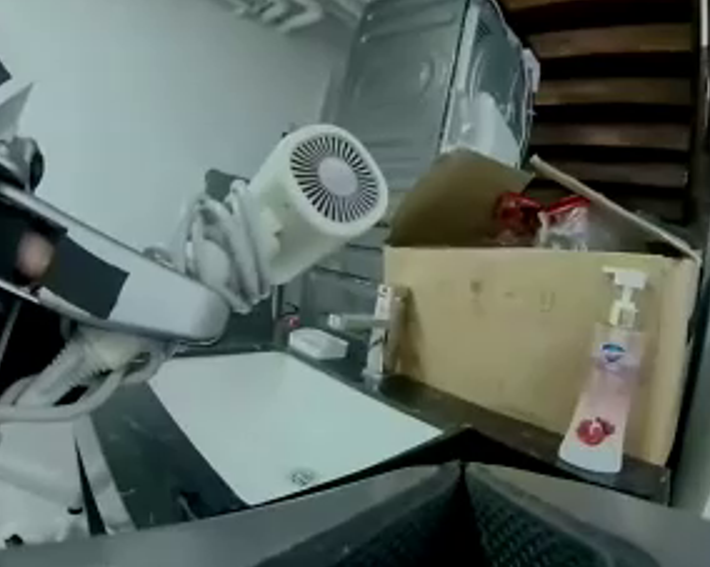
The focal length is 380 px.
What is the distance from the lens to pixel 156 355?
0.176 metres

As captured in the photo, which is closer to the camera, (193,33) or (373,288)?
(373,288)

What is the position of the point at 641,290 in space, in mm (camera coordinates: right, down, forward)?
(334, 9, 360)

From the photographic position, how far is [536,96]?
5.748 feet

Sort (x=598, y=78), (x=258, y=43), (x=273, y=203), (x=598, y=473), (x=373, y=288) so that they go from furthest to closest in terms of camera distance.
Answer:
(x=258, y=43)
(x=598, y=78)
(x=373, y=288)
(x=598, y=473)
(x=273, y=203)

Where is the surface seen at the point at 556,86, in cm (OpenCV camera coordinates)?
(100.7, -107.5, 166.5)

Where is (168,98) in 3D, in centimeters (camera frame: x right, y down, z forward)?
(-114.7, -106.6, 214.1)

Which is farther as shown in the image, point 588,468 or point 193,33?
point 193,33

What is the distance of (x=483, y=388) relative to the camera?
573 millimetres

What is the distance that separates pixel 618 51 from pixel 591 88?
0.918 ft

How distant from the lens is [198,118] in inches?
89.78

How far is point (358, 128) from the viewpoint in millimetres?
1189

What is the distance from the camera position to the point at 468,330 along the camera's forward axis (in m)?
0.586

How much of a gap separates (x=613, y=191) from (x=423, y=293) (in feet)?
6.271

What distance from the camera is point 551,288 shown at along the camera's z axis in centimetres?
46.6

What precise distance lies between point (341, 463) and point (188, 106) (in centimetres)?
244.2

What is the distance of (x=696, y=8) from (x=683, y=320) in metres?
1.560

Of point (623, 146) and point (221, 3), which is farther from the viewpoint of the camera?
point (221, 3)

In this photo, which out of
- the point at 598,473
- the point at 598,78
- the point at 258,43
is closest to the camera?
the point at 598,473

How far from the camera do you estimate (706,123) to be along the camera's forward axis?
1246 mm

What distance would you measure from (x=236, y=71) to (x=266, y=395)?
2.462 meters

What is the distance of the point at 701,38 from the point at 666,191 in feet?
2.929

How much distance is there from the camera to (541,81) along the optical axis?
1.724 m
